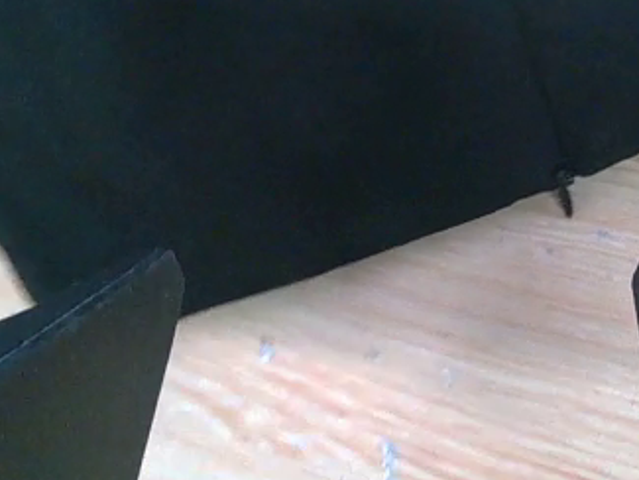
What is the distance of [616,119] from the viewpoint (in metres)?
0.210

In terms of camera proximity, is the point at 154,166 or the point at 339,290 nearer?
the point at 154,166

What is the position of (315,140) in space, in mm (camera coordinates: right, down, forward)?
(-1, -28, 214)

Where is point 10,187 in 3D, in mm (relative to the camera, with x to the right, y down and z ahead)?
(-82, -14, 215)

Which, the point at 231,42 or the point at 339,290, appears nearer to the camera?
the point at 231,42

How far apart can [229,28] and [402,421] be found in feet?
0.390

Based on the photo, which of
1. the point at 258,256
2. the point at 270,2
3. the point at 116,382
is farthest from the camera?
the point at 258,256

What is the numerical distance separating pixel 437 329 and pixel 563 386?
0.039m

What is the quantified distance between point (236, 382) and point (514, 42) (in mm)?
129

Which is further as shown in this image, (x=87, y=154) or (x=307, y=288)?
(x=307, y=288)

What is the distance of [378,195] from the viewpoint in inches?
8.74

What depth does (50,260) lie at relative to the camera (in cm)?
22.3

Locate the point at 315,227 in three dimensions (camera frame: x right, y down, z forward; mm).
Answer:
(-1, -4, 225)

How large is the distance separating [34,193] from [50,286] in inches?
1.13

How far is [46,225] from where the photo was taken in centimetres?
21.8

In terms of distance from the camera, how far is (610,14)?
205mm

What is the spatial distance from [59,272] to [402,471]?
11.1 centimetres

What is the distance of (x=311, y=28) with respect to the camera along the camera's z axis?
0.663 feet

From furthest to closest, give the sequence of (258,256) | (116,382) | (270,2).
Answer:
(258,256)
(270,2)
(116,382)

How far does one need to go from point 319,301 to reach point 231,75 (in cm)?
7.5

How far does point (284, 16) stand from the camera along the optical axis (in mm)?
200

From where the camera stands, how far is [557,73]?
210mm

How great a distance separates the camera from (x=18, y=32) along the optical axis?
19.3 centimetres
